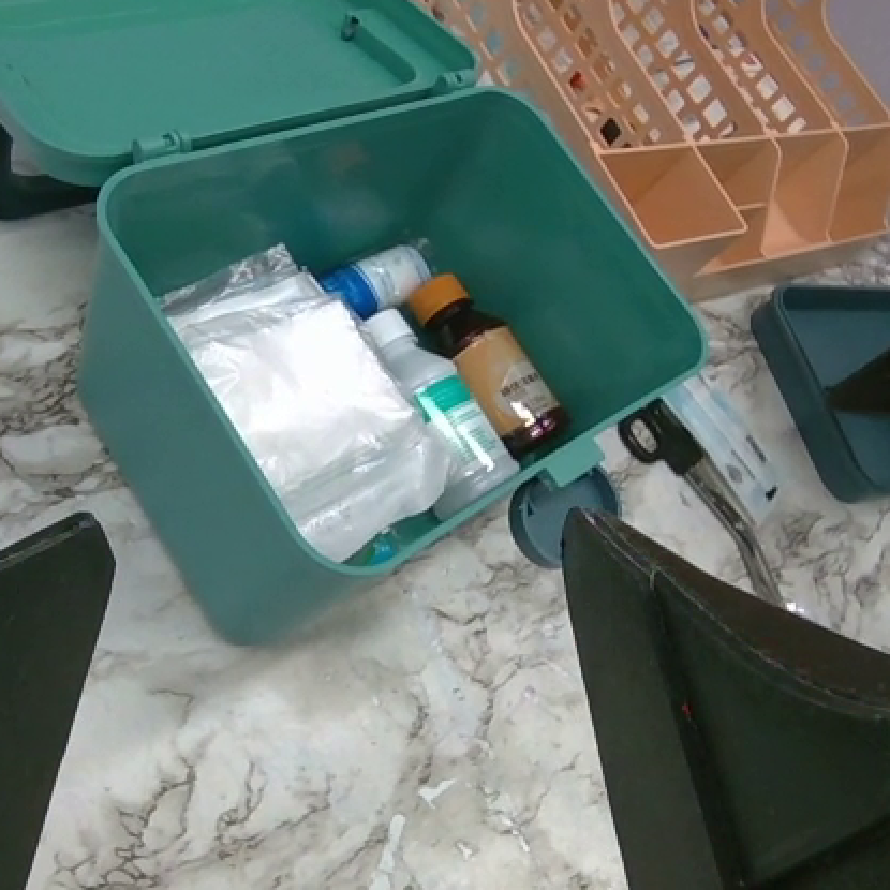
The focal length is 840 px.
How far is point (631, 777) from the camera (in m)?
0.113
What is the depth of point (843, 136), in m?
0.579
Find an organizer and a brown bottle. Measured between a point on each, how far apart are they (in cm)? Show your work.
Organizer: pixel (659, 22), depth: about 58.6 cm
Brown bottle: pixel (526, 414), depth: about 40.5 cm
Difference across the image: about 30.5 cm
Depth difference = 58.6 - 40.5 = 18.1 cm
Distance = sqrt(difference across the image^2 + depth difference^2) = sqrt(30.5^2 + 18.1^2) = 35.5 cm
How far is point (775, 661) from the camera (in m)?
0.080
